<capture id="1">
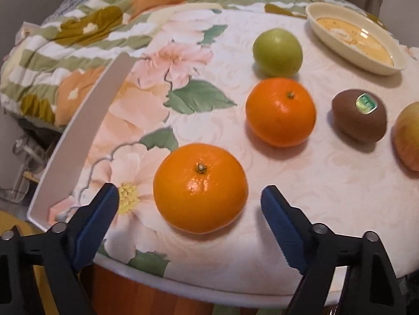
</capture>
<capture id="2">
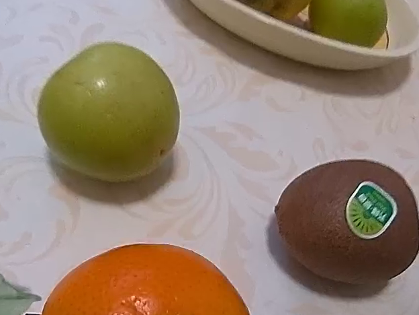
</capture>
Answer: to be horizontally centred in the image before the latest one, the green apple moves left.
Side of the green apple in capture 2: left.
